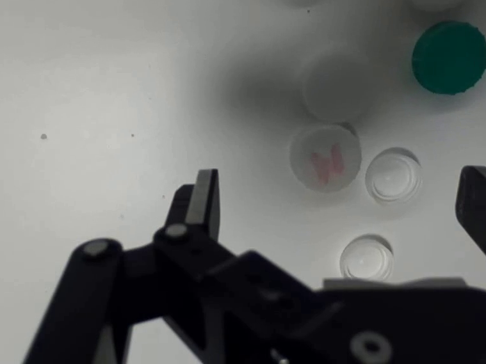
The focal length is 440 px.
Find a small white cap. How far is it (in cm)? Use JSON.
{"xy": [393, 177], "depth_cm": 25.7}
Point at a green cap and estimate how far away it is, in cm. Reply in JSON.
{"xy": [451, 58], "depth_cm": 23.8}
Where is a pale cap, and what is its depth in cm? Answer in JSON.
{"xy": [338, 86], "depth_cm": 24.1}
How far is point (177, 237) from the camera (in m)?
0.109
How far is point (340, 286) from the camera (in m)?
0.091
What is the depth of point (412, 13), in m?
0.238
